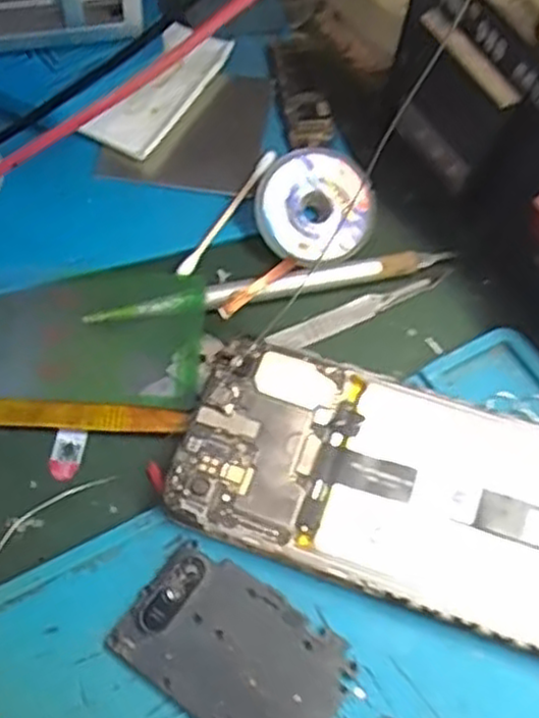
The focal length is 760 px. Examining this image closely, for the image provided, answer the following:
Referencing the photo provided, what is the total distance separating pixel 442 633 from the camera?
9.23 inches

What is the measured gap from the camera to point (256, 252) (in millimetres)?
304

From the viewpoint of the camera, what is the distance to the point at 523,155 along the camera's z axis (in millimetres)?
262

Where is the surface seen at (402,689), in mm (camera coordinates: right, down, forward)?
(40, 100, 230)

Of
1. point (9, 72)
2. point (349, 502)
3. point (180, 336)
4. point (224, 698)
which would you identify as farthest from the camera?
point (9, 72)

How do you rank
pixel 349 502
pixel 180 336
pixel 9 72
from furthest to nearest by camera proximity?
pixel 9 72 → pixel 180 336 → pixel 349 502

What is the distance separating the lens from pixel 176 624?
0.230 meters

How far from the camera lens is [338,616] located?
0.778ft

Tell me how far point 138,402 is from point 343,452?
0.076 meters

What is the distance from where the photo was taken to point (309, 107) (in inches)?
13.26

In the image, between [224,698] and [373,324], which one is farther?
[373,324]

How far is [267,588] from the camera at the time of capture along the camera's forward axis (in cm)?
23.9

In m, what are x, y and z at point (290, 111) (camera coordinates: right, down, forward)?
(0.009, -0.106, 0.338)

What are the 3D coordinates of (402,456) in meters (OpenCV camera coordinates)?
(0.044, 0.032, 0.255)

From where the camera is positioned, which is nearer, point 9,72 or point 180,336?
point 180,336

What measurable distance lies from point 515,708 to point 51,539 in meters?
0.152

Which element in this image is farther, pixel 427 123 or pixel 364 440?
pixel 427 123

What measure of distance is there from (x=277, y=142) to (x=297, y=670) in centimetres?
21.0

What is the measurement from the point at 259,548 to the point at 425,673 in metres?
0.062

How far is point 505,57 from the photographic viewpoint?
254 mm

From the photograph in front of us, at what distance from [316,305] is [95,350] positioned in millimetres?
85

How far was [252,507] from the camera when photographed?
0.808 feet

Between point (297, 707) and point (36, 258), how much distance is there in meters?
0.189
